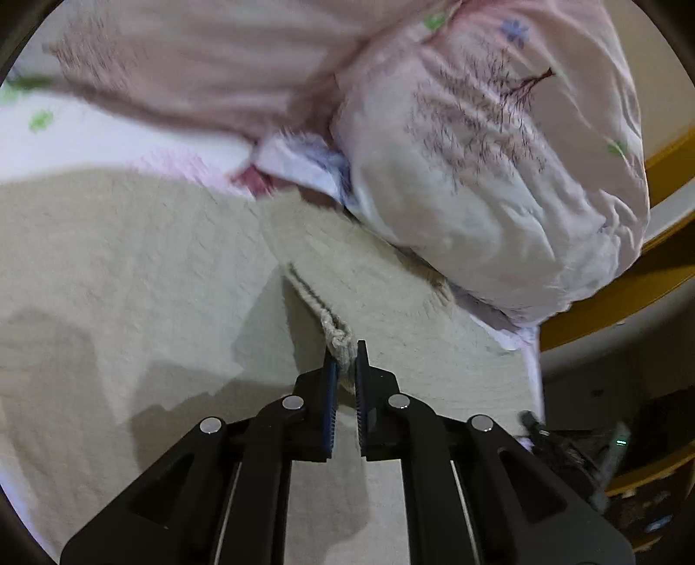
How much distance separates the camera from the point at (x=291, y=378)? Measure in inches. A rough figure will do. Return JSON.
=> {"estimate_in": 5}
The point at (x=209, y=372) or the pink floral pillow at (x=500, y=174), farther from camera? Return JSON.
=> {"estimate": "pink floral pillow at (x=500, y=174)"}
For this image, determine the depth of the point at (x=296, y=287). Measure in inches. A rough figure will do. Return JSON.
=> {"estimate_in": 6}
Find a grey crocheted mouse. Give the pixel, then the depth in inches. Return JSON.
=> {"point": null, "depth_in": null}
